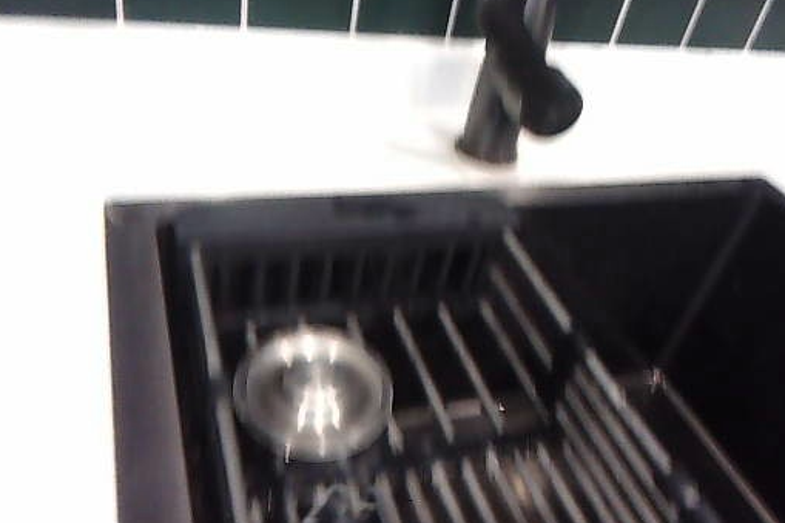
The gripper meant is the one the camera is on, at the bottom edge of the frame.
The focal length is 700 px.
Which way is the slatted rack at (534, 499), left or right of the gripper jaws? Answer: right
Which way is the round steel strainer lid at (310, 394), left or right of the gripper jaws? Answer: left
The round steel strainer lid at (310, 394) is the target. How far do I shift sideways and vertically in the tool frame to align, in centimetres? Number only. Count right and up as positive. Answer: [-5.2, -17.5]
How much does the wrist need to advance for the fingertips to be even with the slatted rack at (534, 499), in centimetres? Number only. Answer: 19.3
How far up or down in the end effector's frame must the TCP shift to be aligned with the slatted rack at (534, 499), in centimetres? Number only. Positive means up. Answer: -22.1
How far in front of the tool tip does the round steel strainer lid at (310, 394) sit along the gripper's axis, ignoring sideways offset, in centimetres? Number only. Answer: 22.2
